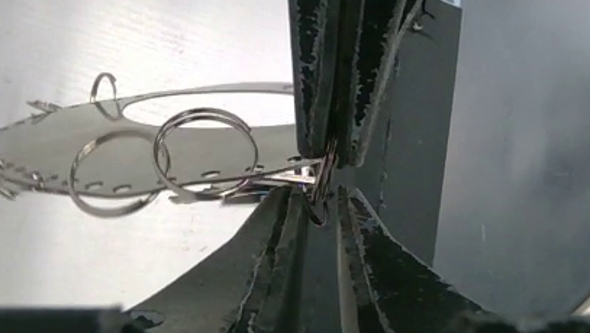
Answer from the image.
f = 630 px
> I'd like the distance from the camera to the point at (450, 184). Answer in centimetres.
That's 51.4 centimetres.
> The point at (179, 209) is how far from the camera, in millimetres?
376 millimetres, roughly.
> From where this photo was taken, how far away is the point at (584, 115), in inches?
About 25.0 inches.
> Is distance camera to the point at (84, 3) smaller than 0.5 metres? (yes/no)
Yes.
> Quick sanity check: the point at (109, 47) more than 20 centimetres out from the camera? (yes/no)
Yes.
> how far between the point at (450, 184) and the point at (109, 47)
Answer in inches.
About 11.6 inches apart.
